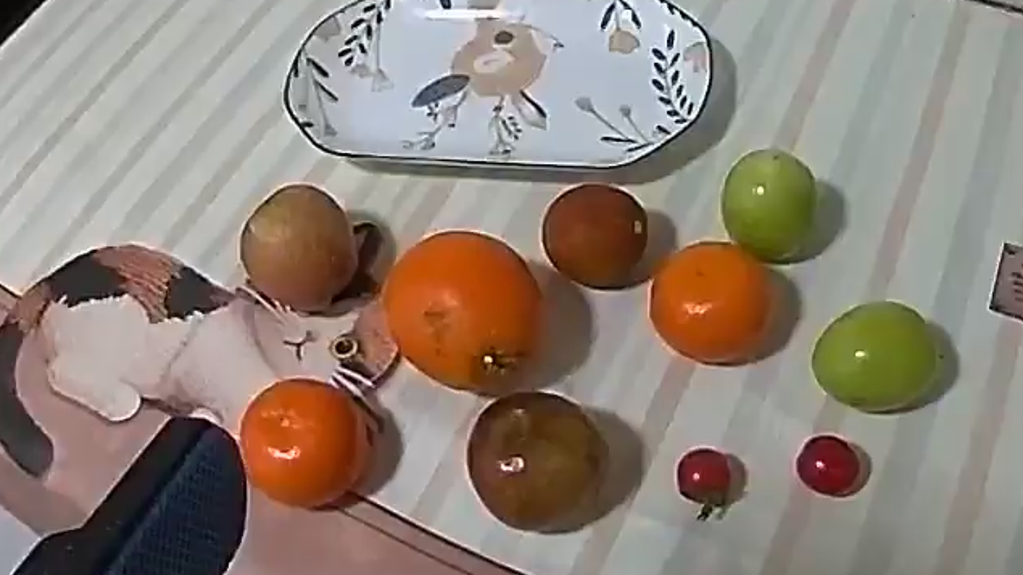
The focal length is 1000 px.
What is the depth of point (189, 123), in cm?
64.9
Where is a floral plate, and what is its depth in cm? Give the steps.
Position in the image: (440, 76)
Endpoints: (291, 68), (710, 84)
Size in the image = √((710 − 291)² + (84 − 68)²) = 419 px
Actual size ≈ 28.0 cm
Distance from the camera = focal length × actual size / size in the image = 1000 × 28.0 / 419 = 66.8 cm
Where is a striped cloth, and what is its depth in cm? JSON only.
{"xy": [969, 128], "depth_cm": 61.6}
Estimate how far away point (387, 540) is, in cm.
45.3
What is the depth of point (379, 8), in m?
0.680
